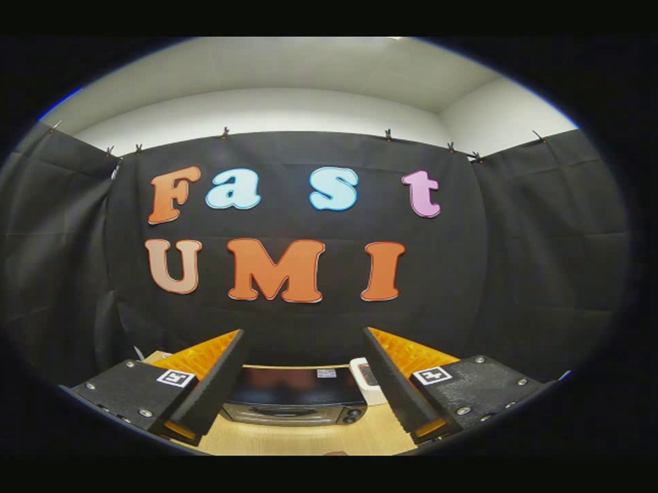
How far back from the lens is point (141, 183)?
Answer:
Point (141, 183) sits about 800 mm away.
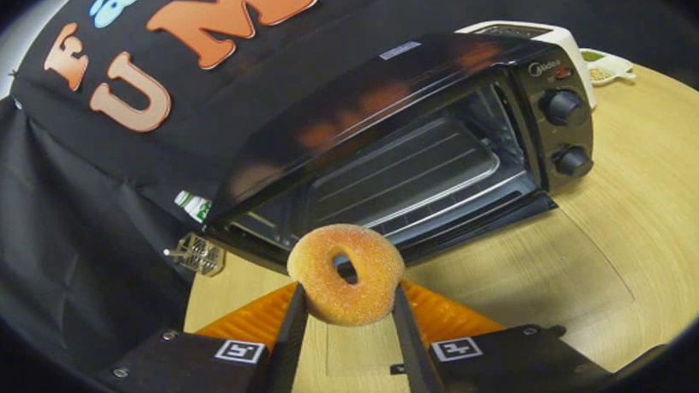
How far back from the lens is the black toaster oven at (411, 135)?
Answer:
The black toaster oven at (411, 135) sits about 382 mm away.
